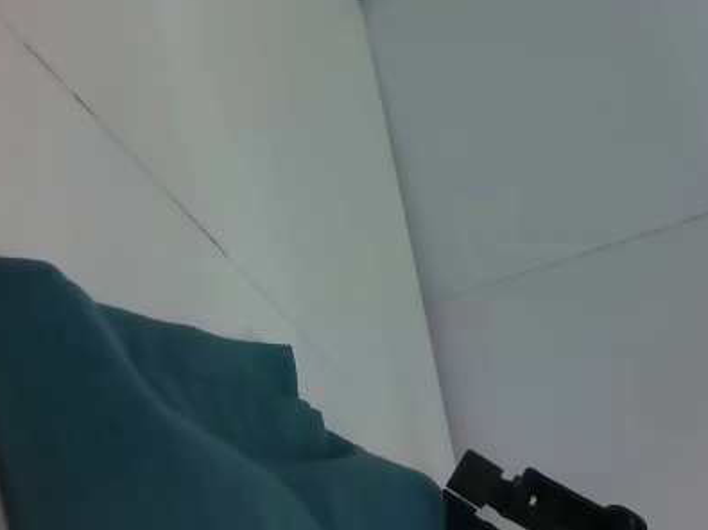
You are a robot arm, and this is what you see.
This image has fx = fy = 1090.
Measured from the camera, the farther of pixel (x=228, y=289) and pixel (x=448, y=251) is pixel (x=448, y=251).
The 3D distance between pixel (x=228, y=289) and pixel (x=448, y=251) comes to 531 mm.
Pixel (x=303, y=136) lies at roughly 760 mm from the camera.
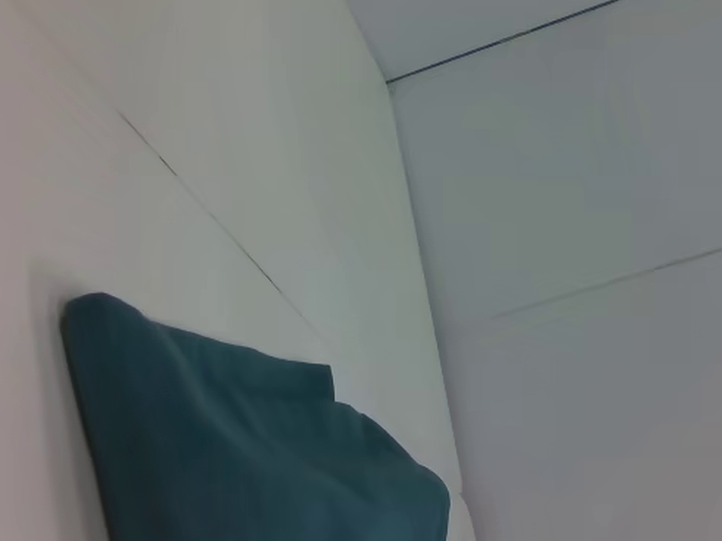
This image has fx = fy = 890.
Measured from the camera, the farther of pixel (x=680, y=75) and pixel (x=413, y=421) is pixel (x=680, y=75).
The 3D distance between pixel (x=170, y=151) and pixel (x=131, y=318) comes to 150 mm.
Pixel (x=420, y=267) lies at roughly 1046 mm from the camera.
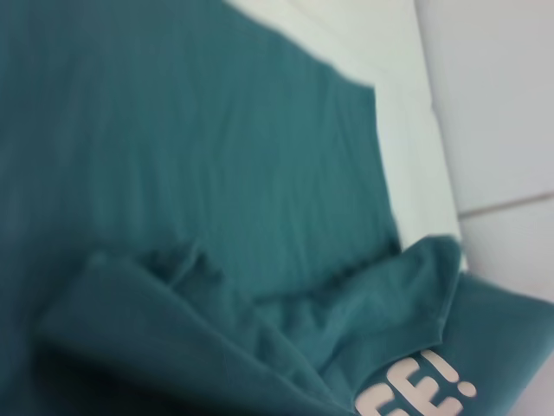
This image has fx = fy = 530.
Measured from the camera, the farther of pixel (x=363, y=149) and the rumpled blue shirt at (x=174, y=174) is pixel (x=363, y=149).
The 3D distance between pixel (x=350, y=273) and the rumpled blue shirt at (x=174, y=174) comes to 242 mm.
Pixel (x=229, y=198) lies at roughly 390 mm from the camera.
